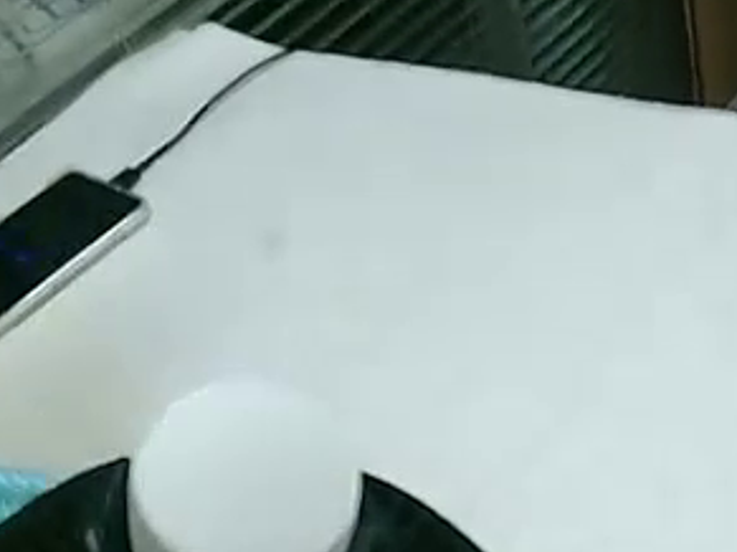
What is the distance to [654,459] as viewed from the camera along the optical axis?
15.13 inches

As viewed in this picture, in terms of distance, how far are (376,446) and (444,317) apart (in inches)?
2.76

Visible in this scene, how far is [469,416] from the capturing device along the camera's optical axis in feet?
1.38

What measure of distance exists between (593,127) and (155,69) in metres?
0.29

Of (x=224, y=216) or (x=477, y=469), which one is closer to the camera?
(x=477, y=469)

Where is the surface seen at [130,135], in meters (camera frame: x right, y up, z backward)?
(-0.135, 0.080, -0.644)

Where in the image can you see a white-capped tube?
[244,464]

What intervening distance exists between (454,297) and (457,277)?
1.2 cm

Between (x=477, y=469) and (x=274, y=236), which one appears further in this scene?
(x=274, y=236)

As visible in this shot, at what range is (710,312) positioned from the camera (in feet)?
1.41

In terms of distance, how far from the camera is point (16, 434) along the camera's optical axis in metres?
0.48

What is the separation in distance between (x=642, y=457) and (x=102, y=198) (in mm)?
322

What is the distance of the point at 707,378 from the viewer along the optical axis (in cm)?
40.6

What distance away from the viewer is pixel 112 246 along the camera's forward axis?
56.2 cm

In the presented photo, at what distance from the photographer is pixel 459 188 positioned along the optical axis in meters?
0.53

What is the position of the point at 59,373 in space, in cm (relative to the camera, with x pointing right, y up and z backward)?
(-13.8, -4.3, -49.9)

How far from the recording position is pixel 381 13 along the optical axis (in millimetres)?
935
